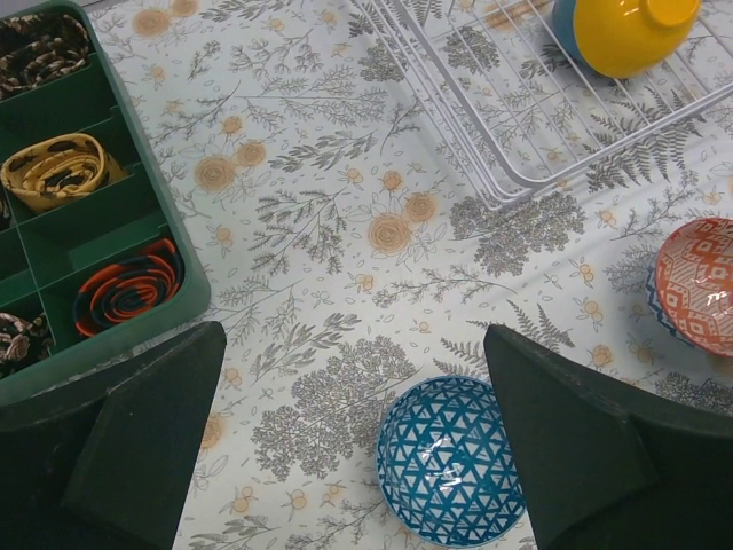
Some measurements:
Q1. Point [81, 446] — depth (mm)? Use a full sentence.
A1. From the lens, point [81, 446] is about 75 millimeters away.

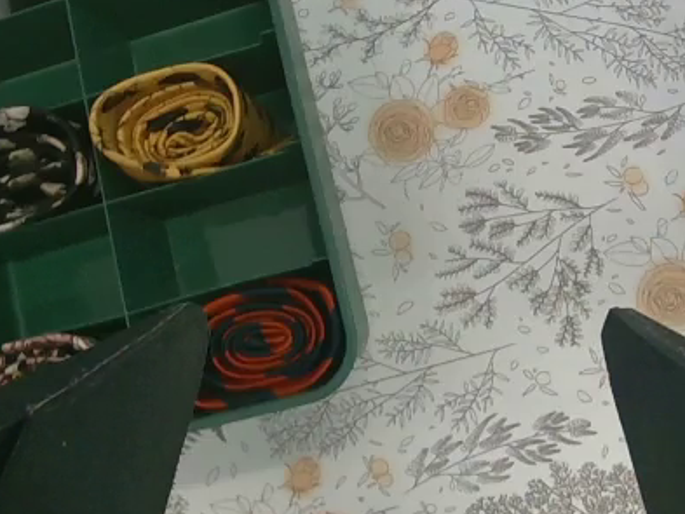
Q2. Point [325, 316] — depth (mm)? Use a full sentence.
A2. From the lens, point [325, 316] is about 369 millimeters away.

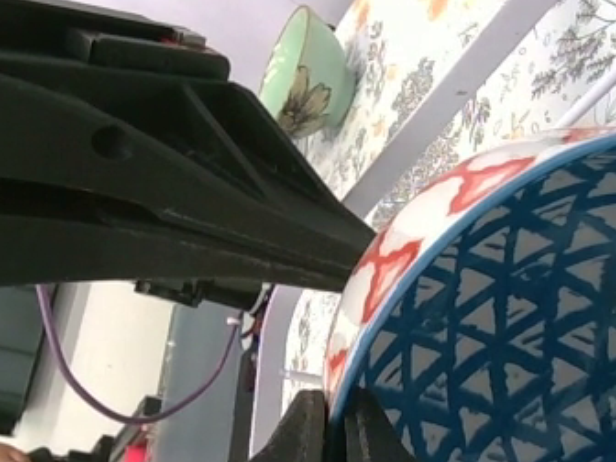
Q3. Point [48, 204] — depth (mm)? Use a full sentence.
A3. From the lens, point [48, 204] is about 176 millimeters away.

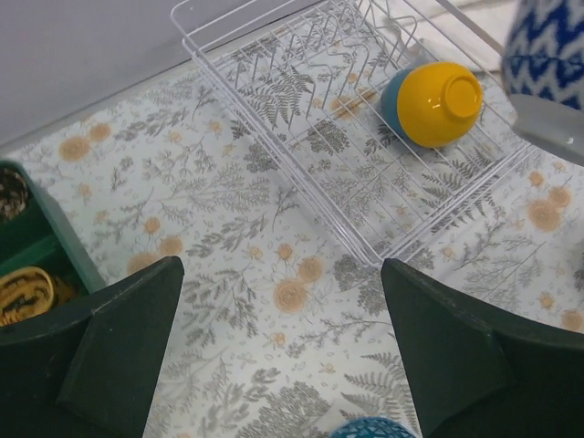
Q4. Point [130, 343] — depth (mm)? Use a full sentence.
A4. From the lens, point [130, 343] is about 102 millimeters away.

